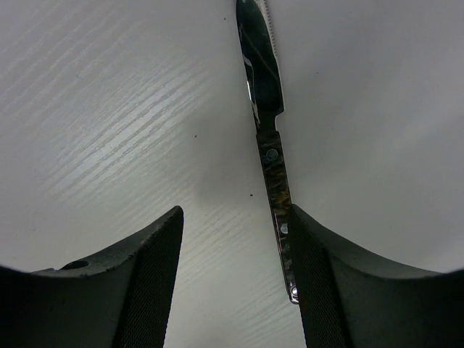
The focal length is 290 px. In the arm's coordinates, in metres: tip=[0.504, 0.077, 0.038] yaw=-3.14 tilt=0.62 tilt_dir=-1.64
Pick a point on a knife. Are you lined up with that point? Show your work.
Knife: pixel (254, 21)
Spot straight below the gripper: (231, 196)
Error right in the picture ≈ 0.012 m
Error up in the picture ≈ 0.095 m
Picture right, in the arm's axes = (cos(yaw), sin(yaw)) = (cos(-3.14), sin(-3.14)) = (-1.000, -0.002)
Picture up, in the arm's axes = (-sin(yaw), cos(yaw)) = (0.002, -1.000)
Move = error right · picture right + error up · picture up = 0.012 · (-1.000, -0.002) + 0.095 · (0.002, -1.000) = (-0.012, -0.095) m
Target = tip + move = (0.504, 0.077) + (-0.012, -0.095) = (0.492, -0.018) m
Length of the move = √((-0.012)² + (-0.095)²) = 0.096 m
Lined up (within 0.02 m)? 0.096 ≥ 0.02, so no
